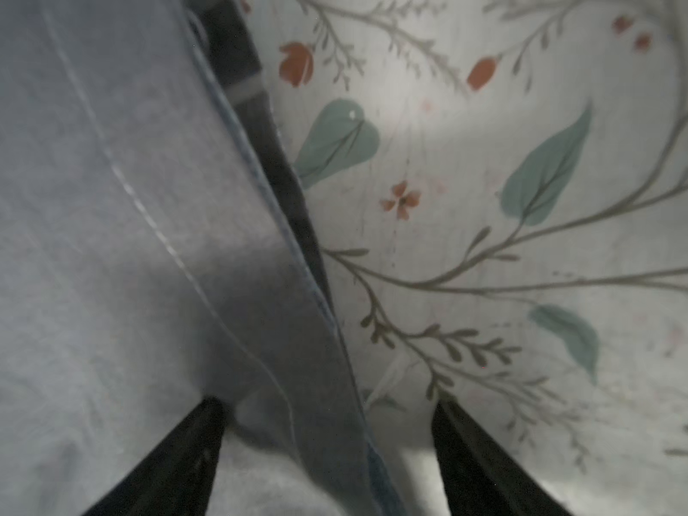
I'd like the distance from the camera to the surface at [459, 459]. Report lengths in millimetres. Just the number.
82

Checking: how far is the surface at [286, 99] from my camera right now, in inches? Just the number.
3.6

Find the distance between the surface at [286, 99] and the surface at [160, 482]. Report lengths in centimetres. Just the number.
9.9

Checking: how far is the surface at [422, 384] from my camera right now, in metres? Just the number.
0.100

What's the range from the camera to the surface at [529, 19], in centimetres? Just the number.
7.8

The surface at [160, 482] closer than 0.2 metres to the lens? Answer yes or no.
yes

